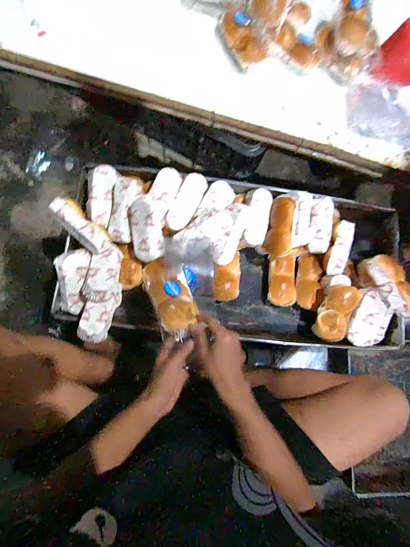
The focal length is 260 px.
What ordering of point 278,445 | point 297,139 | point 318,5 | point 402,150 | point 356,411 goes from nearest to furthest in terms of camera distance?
point 278,445 → point 356,411 → point 297,139 → point 402,150 → point 318,5

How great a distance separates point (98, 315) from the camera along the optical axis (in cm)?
53.2

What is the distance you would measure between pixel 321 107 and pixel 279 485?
2.529ft

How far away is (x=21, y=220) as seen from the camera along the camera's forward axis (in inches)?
33.15

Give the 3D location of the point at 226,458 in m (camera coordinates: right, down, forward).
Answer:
(0.031, 0.264, 0.368)

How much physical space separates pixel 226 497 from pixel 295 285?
0.48 m

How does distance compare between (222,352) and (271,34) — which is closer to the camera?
(222,352)

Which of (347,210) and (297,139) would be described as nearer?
(297,139)

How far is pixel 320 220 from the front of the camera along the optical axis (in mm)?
642

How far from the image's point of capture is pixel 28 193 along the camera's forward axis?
830 millimetres

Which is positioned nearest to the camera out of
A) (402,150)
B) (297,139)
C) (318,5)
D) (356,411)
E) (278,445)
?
(278,445)

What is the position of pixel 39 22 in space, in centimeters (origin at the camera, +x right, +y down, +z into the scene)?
(-36.0, -54.5, 56.1)

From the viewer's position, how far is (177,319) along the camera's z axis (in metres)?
0.45

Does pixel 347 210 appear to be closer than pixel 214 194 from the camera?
No

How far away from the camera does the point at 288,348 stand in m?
0.74

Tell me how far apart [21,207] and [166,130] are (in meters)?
0.53

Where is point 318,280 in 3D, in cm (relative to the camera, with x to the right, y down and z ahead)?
(29.6, 1.7, 67.1)

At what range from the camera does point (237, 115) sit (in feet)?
2.10

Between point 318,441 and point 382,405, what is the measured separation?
14.6 centimetres

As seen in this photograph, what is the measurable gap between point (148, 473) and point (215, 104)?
2.498 feet

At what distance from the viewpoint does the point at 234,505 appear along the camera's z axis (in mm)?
339

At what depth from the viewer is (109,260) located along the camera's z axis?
579mm

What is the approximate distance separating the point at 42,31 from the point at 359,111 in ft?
2.45
